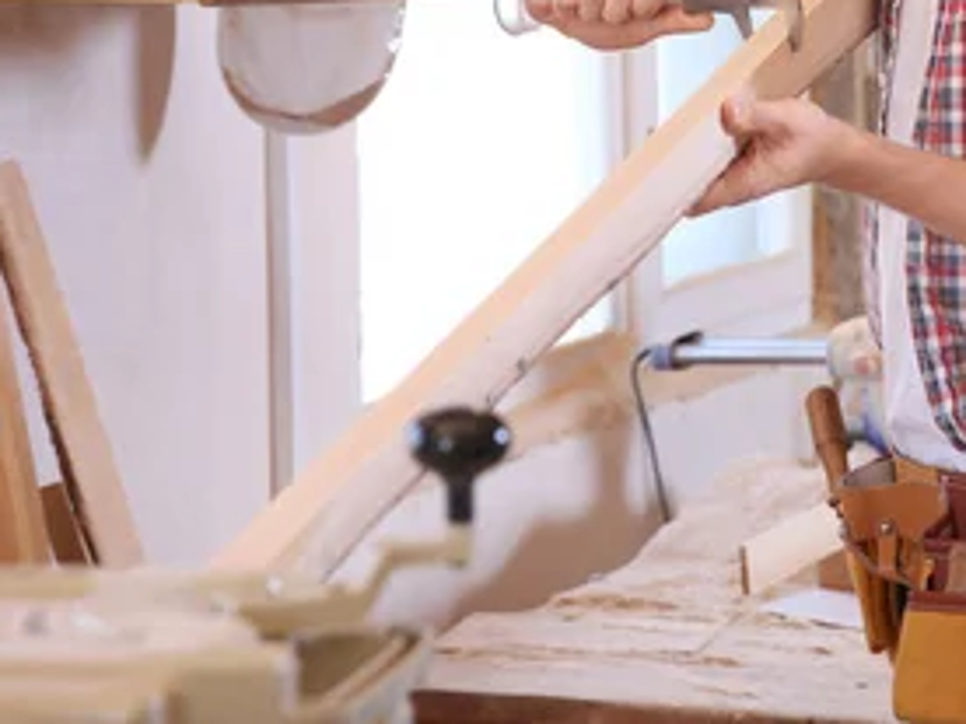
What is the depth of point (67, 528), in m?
2.945
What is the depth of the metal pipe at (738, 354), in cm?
404.3
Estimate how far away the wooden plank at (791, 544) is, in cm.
364.6
